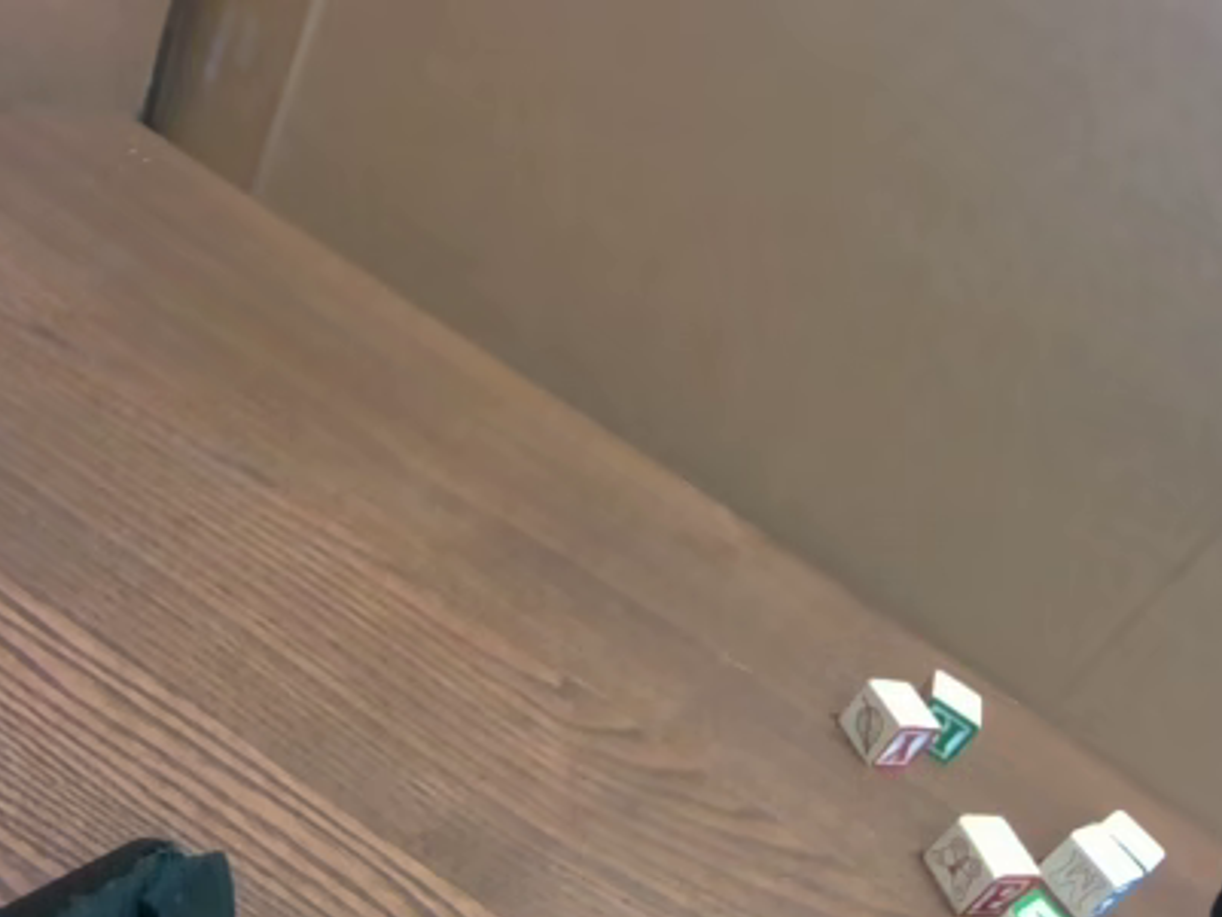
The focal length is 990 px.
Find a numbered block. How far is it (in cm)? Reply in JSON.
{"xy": [885, 720], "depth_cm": 47.1}
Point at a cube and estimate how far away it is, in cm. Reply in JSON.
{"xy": [979, 863], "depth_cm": 41.2}
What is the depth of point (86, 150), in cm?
58.5
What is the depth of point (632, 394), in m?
0.657
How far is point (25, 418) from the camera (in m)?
0.370
